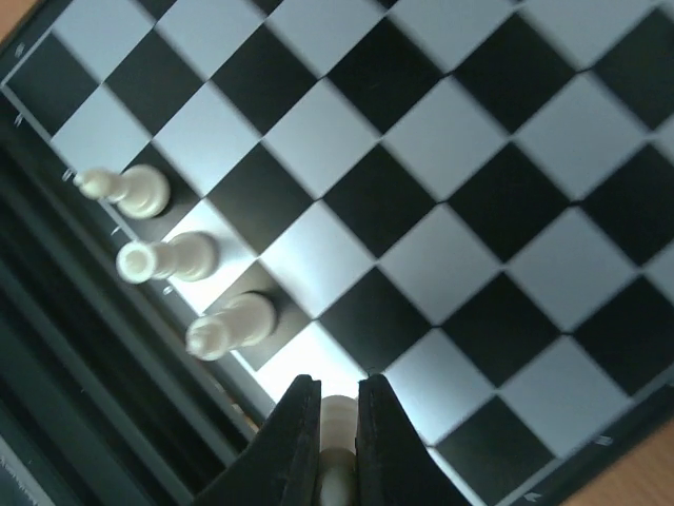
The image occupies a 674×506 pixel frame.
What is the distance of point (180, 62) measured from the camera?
0.519 feet

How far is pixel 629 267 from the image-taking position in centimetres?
13.9

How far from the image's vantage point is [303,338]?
6.10 inches

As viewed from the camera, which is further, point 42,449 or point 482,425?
point 42,449

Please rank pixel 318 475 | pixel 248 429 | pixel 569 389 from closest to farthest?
1. pixel 318 475
2. pixel 569 389
3. pixel 248 429

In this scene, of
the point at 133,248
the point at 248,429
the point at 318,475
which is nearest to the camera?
the point at 318,475

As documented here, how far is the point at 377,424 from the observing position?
6.6 cm

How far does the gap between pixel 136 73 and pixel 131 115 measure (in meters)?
0.017

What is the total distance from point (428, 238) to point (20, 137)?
0.170 m

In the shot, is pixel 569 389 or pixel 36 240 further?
pixel 36 240

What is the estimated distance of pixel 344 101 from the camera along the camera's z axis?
150 mm

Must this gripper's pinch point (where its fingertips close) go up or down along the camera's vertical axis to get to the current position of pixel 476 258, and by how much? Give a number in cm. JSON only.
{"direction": "up", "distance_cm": 3.2}

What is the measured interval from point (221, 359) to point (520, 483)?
4.68 inches

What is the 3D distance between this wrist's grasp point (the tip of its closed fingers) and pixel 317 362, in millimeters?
60

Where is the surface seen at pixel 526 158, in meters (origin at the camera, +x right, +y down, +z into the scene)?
(0.065, -0.032, 0.142)

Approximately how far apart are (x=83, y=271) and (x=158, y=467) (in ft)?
0.315

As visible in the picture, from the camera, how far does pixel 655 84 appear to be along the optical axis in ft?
0.447

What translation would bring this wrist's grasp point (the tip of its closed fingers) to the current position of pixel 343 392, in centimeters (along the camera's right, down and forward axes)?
(0.1, 1.9, 5.9)

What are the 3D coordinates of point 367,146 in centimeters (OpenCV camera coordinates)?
(1.1, -3.8, 14.9)

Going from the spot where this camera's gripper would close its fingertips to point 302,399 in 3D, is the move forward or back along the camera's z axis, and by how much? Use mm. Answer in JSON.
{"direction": "back", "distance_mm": 21}

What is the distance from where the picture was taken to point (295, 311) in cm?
15.5

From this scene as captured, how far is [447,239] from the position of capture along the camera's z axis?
0.147m

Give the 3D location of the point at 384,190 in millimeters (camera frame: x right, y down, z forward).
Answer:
(17, -22, 149)

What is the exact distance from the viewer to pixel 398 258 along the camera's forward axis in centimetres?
14.9

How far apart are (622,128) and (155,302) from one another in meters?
0.181

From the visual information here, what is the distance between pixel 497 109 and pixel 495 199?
32mm
